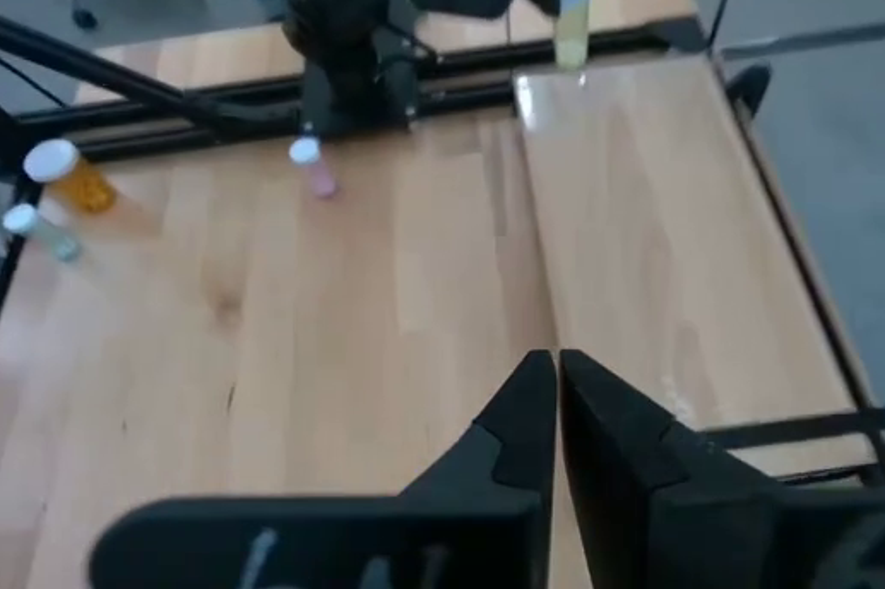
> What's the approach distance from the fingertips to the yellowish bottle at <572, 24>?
around 0.337 metres
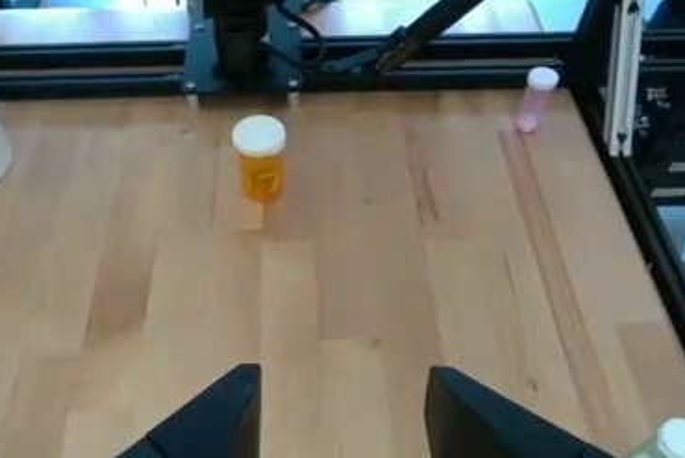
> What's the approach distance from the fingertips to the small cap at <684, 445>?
around 0.208 metres
